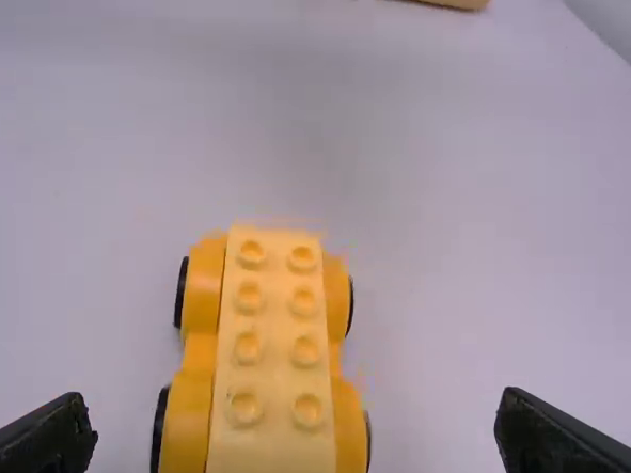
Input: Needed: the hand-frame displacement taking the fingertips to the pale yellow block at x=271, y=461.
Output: Left: 0.5 cm, down: 1.7 cm, forward: 0.1 cm
